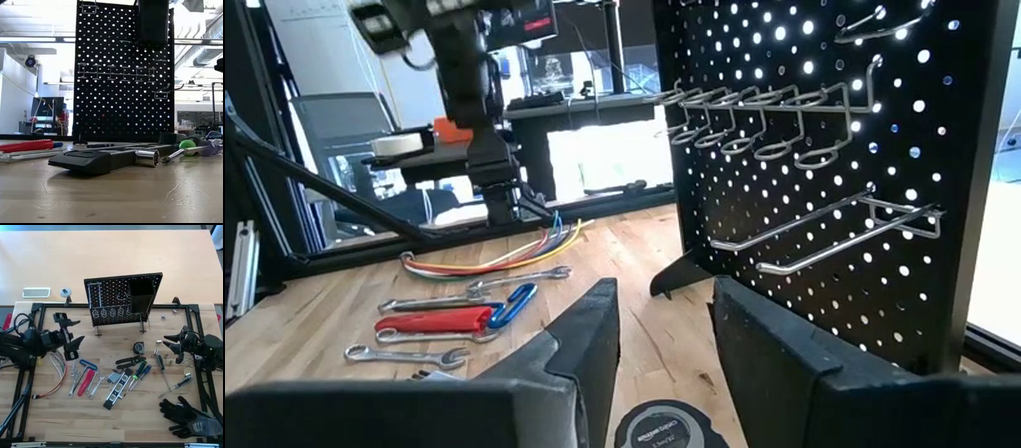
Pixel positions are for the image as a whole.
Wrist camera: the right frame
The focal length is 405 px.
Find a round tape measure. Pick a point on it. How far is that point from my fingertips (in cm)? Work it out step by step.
Where the fingertips would meet: at (669, 295), depth ≈ 10.9 cm
Round tape measure: at (661, 428), depth ≈ 25.4 cm
Ahead = object depth - fingertip depth = 25.4 - 10.9 = 14.5 cm
Right of the fingertips ≈ 0.9 cm
Down from the fingertips ≈ 10.9 cm
Total distance = √(ahead² + right² + down²) = √(14.5² + 0.9² + 10.9²) = 18.2 cm
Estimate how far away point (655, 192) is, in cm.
84.7
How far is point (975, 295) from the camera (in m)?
0.41
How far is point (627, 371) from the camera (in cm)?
35.5
